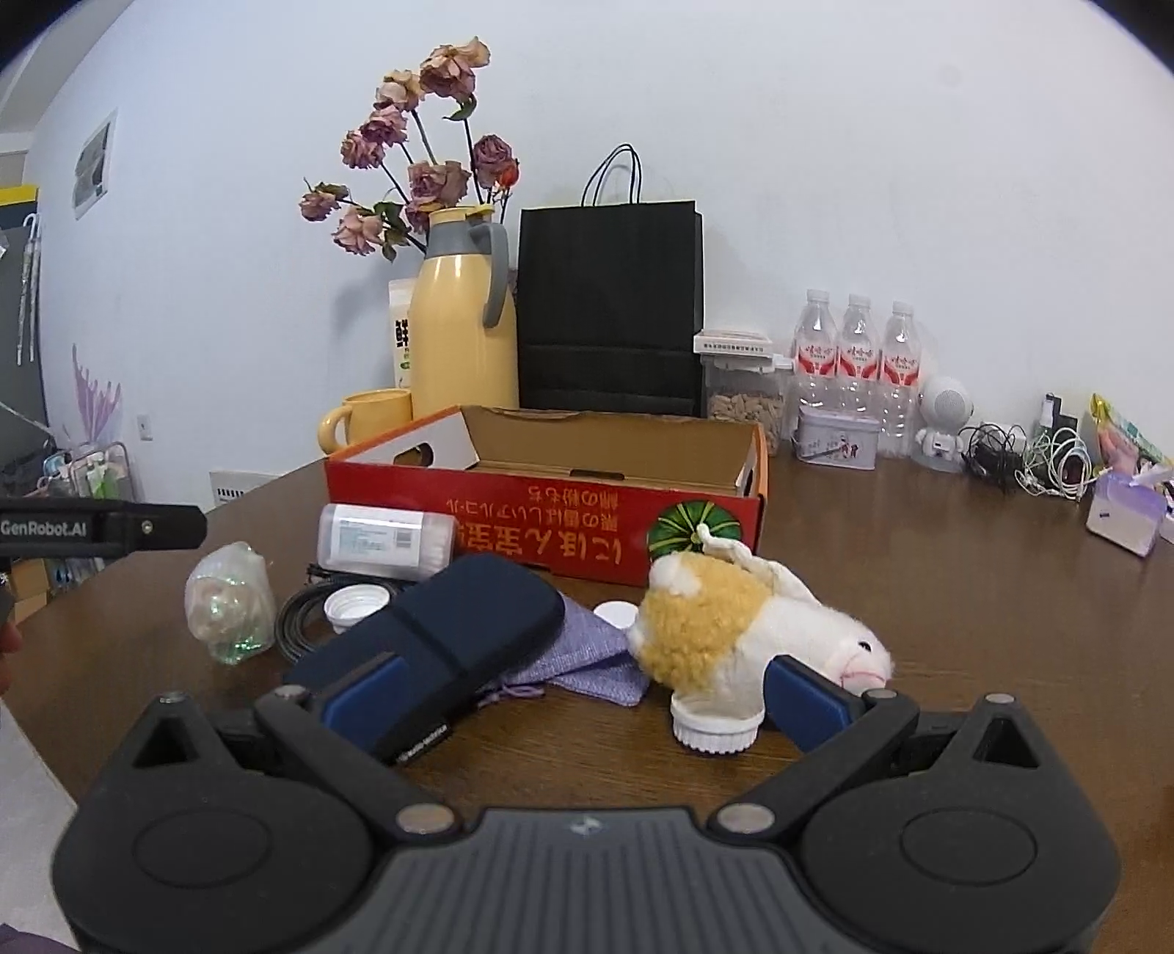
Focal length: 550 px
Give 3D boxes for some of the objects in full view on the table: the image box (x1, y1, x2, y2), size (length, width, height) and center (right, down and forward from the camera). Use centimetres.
- white plastic cap: [671, 693, 765, 754], [3.9, 1.2, 2.2], [5.2, 10.8, 20.4] cm

